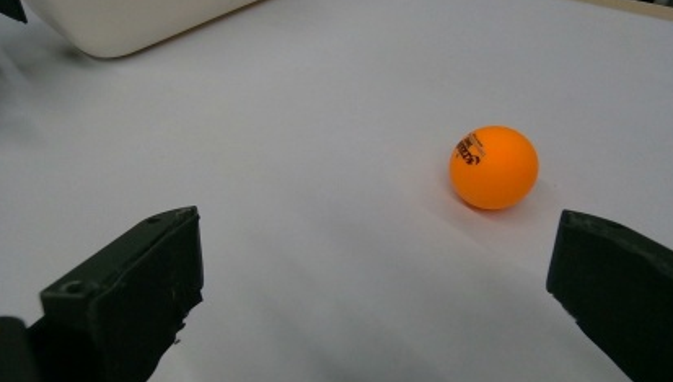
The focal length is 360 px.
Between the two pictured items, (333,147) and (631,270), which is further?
(333,147)

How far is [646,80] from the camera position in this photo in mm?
235

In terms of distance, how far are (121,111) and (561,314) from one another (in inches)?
11.39

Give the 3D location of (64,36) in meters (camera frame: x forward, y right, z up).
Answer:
(0.284, -0.219, 0.124)

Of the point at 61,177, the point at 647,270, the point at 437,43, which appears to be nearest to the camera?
the point at 647,270

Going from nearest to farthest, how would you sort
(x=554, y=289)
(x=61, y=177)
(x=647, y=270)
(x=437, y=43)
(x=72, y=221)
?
(x=647, y=270), (x=554, y=289), (x=72, y=221), (x=61, y=177), (x=437, y=43)

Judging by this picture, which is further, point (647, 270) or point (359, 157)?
point (359, 157)

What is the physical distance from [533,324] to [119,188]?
0.721 feet

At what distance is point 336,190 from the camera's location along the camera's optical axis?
0.629 ft

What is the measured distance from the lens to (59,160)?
224mm

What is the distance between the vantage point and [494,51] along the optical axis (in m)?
0.273

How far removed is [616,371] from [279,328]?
12.6 cm

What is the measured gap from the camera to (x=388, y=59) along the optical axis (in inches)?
10.86

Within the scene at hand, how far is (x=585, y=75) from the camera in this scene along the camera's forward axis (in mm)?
244

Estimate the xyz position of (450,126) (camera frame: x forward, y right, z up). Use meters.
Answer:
(0.219, 0.071, 0.040)

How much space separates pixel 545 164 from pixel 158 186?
0.714ft

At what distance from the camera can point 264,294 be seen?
0.156m

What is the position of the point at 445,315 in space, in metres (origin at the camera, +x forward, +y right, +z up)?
(0.143, 0.044, -0.051)

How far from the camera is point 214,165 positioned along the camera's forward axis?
0.211m

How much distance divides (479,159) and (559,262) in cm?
7.7

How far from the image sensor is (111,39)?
0.283 m

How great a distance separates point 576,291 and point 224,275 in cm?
13.6

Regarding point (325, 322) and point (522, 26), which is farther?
point (522, 26)
